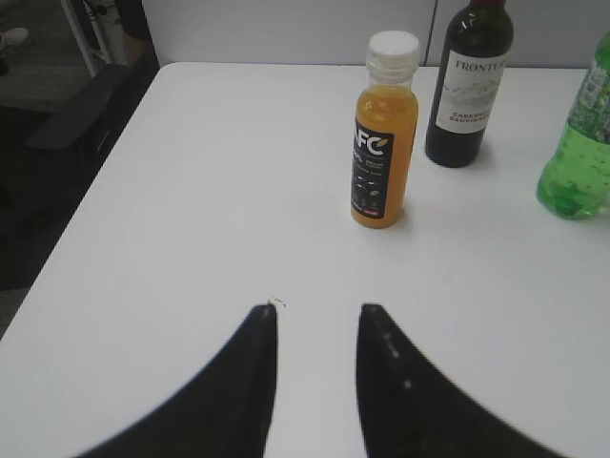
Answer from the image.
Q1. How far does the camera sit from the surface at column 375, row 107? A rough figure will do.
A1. 0.38 meters

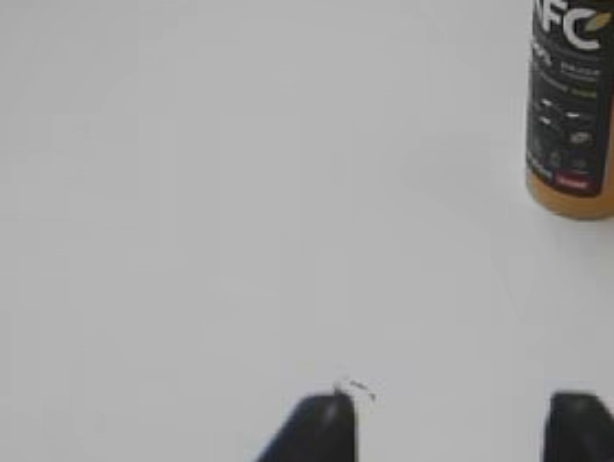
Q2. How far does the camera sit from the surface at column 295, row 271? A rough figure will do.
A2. 0.45 meters

